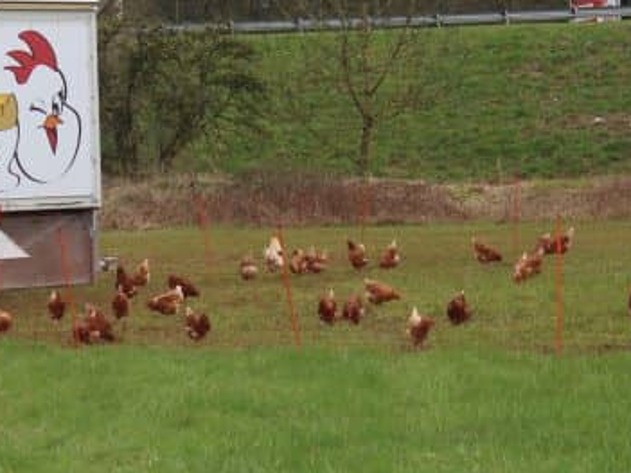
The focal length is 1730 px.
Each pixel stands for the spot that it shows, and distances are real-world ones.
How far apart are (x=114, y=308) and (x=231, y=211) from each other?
20.1 meters

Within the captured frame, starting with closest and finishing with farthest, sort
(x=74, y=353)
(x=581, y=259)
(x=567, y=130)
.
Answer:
1. (x=74, y=353)
2. (x=581, y=259)
3. (x=567, y=130)

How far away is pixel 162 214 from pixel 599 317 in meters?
23.5

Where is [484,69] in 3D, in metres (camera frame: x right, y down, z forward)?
(5.57, -5.56, 57.93)

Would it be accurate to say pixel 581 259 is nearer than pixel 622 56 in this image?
Yes

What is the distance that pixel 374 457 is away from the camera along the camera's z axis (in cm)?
1058

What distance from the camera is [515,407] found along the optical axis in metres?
11.8

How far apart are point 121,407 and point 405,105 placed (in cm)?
4093

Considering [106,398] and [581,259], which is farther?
[581,259]

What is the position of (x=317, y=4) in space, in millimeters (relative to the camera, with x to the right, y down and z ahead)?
(51, -7357, 54795)

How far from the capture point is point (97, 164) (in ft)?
75.6

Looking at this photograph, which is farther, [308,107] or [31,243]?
[308,107]

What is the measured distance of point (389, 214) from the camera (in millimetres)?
37615

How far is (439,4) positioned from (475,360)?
59.5 metres

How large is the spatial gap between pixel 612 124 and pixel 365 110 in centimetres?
749

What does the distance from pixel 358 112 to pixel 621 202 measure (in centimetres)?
1859

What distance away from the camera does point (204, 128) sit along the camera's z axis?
1987 inches

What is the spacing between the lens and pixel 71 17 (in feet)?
74.0

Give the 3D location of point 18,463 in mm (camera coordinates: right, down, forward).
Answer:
(-1871, 1433, 10821)

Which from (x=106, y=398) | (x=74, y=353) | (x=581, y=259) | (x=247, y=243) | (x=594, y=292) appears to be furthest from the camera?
(x=247, y=243)

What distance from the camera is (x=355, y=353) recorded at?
14406 millimetres

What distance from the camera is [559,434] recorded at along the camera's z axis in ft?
36.1

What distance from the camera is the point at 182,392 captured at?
12636 mm
